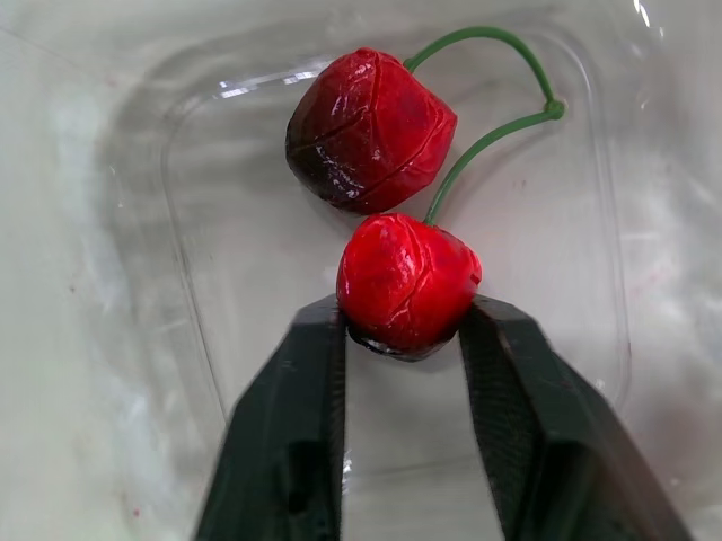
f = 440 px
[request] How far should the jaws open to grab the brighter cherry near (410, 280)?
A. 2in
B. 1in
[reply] B.
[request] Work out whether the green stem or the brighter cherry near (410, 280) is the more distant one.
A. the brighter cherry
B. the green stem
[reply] B.
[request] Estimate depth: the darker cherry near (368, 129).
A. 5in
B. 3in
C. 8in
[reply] B.
